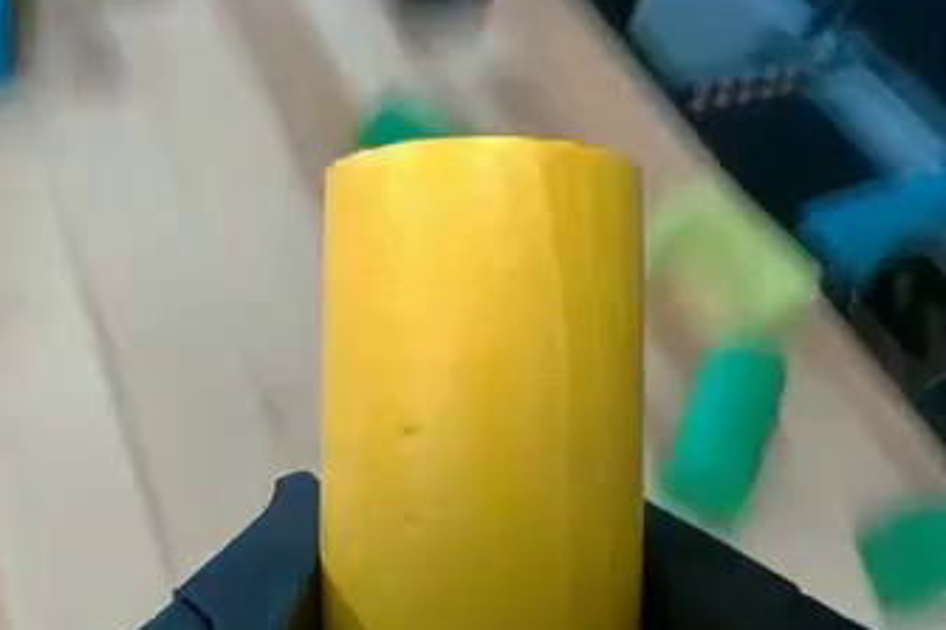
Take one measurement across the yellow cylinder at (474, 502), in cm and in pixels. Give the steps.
Real size ~ 2.9 cm
Edges: (323, 502), (642, 502)
Size in pixels = 642 - 323 = 319 px
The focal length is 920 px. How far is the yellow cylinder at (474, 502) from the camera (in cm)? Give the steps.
Depth = focal length * real size / size in pixels = 920 * 2.9 / 319 = 8.4 cm
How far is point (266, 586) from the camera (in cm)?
7.6
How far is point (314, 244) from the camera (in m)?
0.338
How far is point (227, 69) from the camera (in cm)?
38.6
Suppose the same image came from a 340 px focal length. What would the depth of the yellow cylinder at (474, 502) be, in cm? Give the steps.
Depth = focal length * real size / size in pixels = 340 * 2.9 / 319 = 3.1 cm
